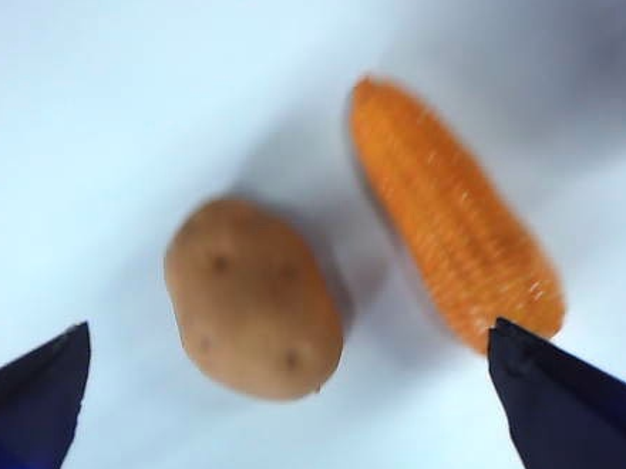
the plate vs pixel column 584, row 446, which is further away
The camera can't see the plate from here.
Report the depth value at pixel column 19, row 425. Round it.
around 0.08 metres
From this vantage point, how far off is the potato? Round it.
around 0.25 metres
